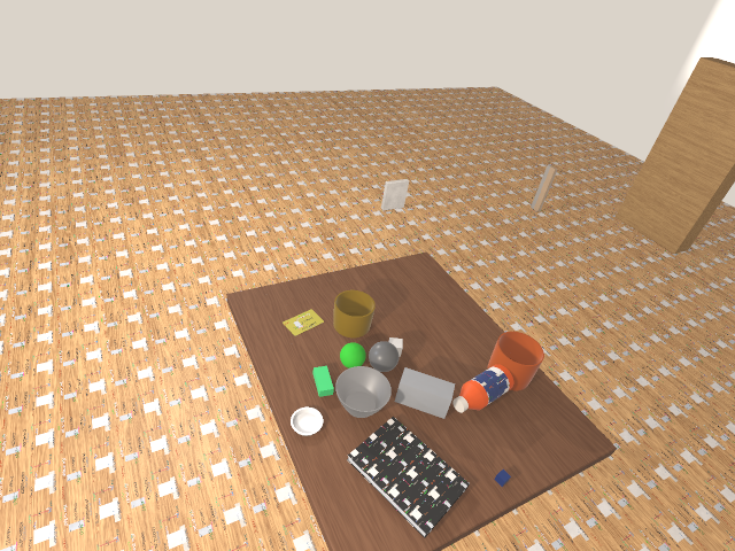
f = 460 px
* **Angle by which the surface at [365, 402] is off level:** 0°
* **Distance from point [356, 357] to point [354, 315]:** 183 mm
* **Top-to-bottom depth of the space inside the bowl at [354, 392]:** 52 mm
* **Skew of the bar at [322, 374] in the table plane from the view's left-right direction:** 73°
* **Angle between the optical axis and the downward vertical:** 52°
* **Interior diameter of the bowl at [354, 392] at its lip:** 107 mm
